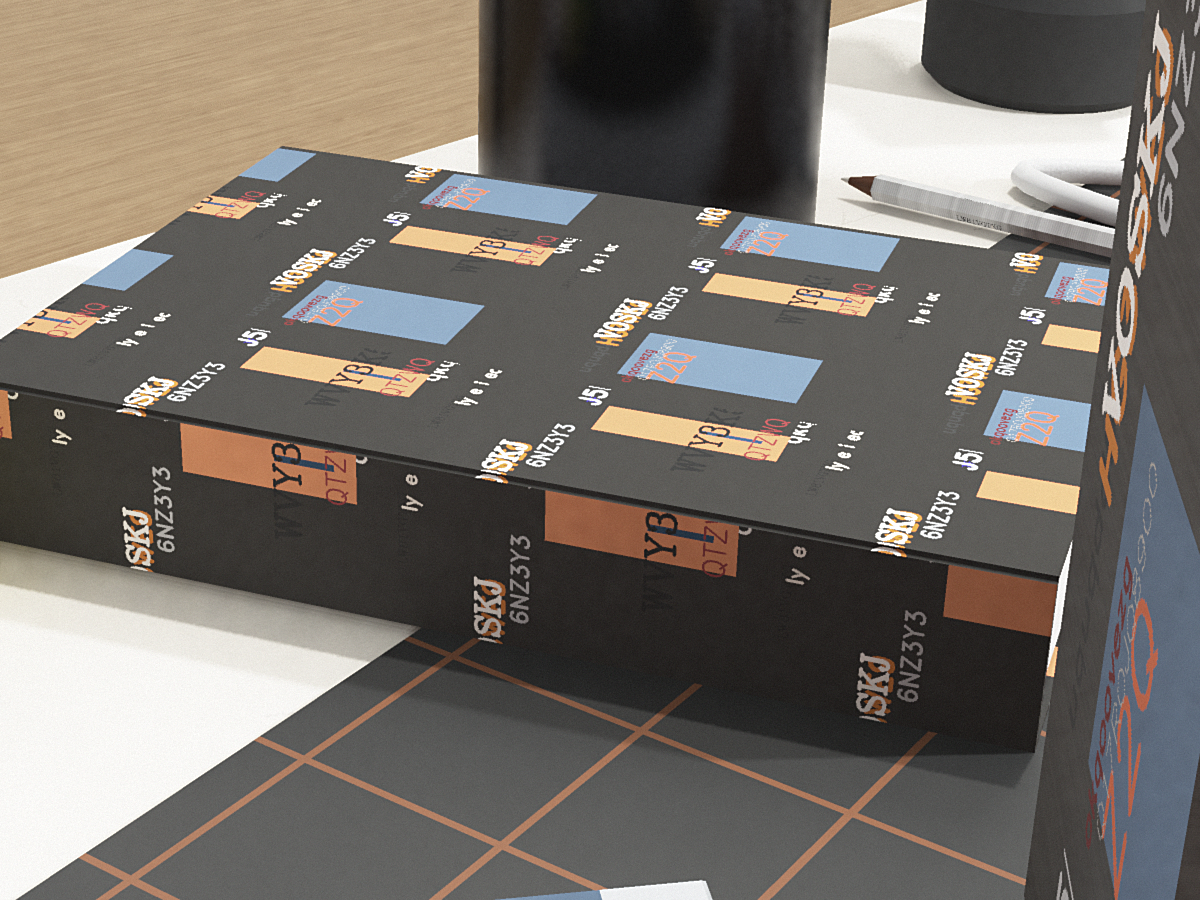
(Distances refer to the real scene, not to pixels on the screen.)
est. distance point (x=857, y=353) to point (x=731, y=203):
11.9 centimeters
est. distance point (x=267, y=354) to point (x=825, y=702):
12.4 centimeters
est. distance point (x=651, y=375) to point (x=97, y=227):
265.9 centimeters
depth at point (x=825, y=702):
38.6 centimeters
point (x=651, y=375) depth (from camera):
42.7 centimeters
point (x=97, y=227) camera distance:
298.8 centimeters
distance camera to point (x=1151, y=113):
27.4 centimeters
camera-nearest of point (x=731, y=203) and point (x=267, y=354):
Point (x=267, y=354)
